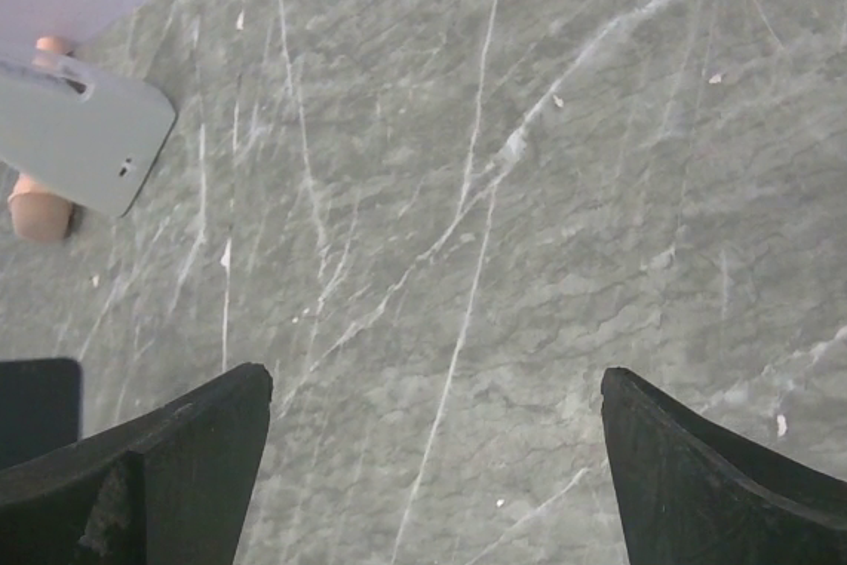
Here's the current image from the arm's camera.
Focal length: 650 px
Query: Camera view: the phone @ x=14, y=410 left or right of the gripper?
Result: left
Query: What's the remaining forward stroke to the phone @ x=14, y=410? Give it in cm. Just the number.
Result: 11.9
